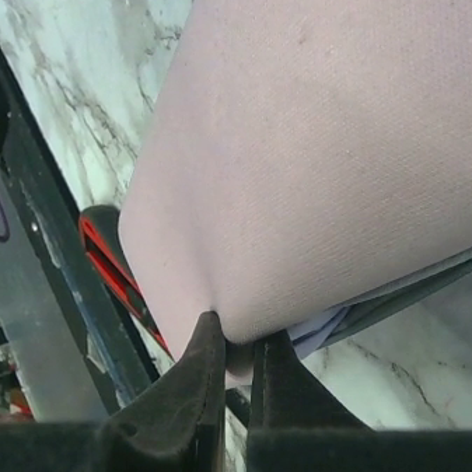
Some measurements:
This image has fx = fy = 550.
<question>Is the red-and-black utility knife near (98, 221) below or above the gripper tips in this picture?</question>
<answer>Above.</answer>
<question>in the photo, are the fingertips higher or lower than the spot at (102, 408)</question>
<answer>Higher.</answer>
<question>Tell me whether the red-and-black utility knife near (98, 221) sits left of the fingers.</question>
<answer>Yep.</answer>
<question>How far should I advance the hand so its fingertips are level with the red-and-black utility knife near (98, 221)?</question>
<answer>13.5 centimetres.</answer>
